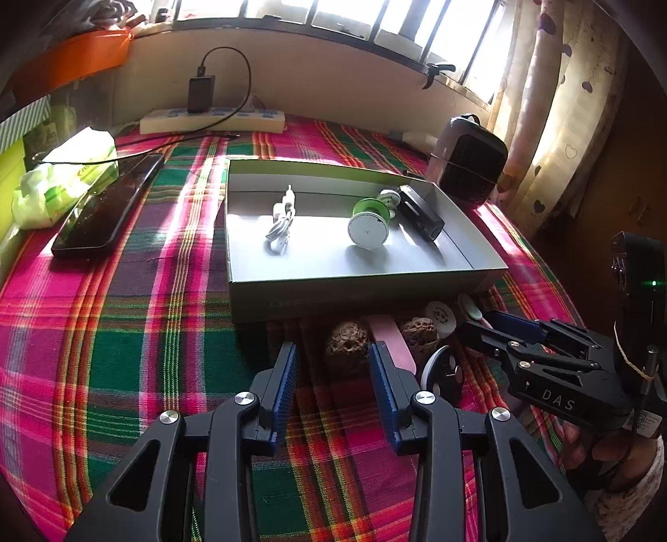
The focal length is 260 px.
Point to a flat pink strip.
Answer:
(390, 338)

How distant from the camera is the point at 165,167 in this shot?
0.228m

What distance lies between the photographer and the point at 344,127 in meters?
0.496

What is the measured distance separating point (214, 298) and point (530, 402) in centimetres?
19.4

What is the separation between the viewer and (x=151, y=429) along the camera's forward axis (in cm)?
5.4

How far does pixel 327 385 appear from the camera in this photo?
134 millimetres

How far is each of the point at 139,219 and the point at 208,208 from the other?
6.6 centimetres

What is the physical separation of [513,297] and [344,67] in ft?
1.753

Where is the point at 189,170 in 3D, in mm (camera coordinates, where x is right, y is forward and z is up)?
(-160, 235, 126)

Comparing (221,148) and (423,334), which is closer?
(423,334)

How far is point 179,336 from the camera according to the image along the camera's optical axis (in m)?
0.126

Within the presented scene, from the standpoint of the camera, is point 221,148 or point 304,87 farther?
point 304,87

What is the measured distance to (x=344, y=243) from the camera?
0.214m

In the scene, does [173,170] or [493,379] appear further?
[173,170]

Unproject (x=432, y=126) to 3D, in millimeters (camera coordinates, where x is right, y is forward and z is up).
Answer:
(260, 546, 412)

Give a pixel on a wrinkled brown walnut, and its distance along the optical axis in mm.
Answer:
(347, 340), 125 mm

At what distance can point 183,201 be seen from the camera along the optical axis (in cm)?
19.9

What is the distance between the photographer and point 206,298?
146 mm

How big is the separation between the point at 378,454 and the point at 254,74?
1.973ft
